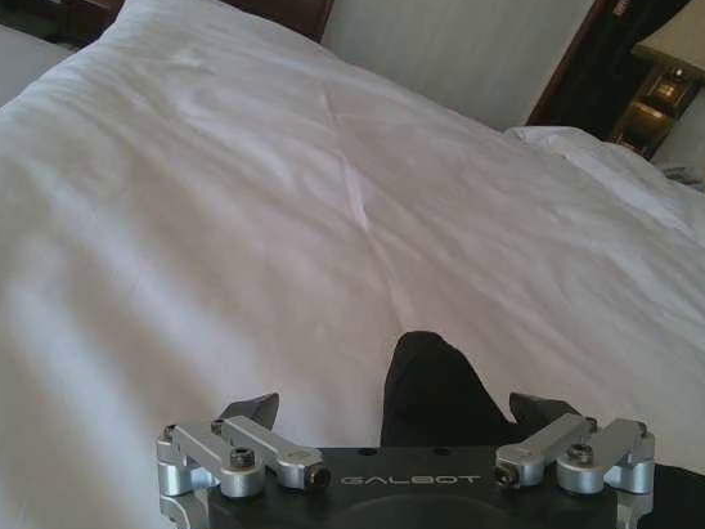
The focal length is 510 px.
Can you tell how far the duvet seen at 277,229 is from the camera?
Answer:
36.7 centimetres
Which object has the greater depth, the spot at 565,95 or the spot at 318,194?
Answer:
the spot at 565,95
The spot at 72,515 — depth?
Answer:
15.8 centimetres
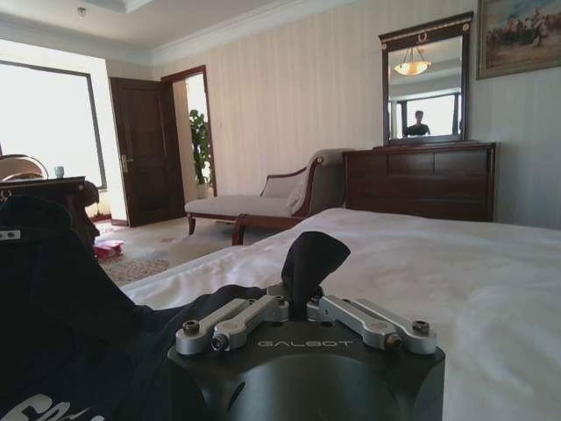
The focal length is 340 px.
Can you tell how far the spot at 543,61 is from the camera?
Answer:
249.4 centimetres
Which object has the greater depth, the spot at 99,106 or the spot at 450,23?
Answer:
the spot at 99,106
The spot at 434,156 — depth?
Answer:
260.6 centimetres
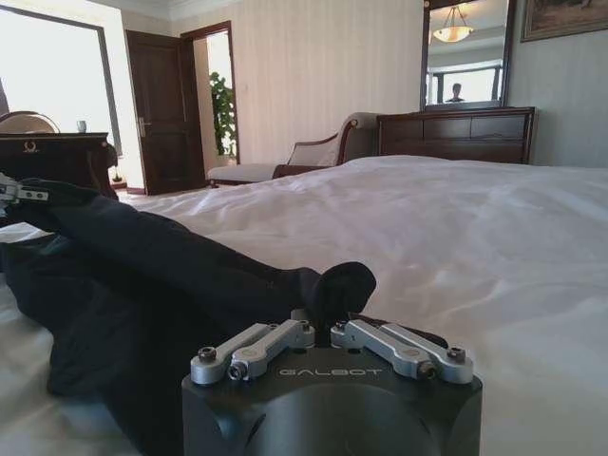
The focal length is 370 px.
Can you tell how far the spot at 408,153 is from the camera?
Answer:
309.5 centimetres
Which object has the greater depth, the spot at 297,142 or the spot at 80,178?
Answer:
the spot at 297,142
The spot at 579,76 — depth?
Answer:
271.7 centimetres
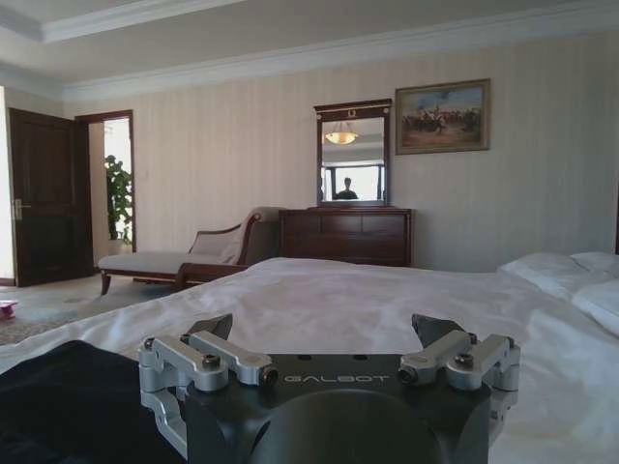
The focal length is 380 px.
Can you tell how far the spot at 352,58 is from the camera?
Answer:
361.0 centimetres
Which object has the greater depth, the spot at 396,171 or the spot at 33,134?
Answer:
the spot at 33,134
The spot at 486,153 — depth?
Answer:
327.4 centimetres
